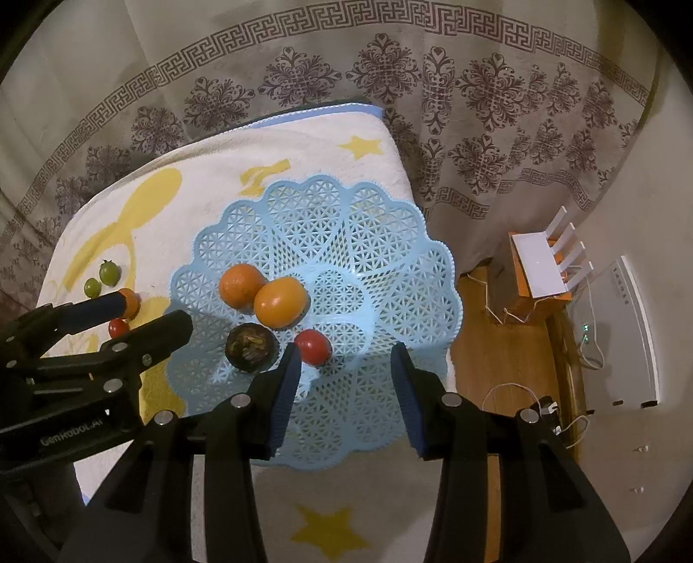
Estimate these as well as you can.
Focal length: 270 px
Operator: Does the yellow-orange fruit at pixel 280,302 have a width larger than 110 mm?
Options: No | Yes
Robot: No
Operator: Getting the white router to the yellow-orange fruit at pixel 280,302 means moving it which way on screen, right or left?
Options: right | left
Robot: left
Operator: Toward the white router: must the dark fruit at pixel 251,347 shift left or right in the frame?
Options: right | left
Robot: right
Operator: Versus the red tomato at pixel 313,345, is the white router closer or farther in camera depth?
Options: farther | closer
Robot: farther
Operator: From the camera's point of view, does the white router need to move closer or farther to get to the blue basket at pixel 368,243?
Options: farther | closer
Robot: closer
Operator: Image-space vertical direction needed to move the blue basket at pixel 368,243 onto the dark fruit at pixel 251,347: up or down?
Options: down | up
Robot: down
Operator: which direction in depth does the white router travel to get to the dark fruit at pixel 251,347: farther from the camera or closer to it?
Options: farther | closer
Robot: closer
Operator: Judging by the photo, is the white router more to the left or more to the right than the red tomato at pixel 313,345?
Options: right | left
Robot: right
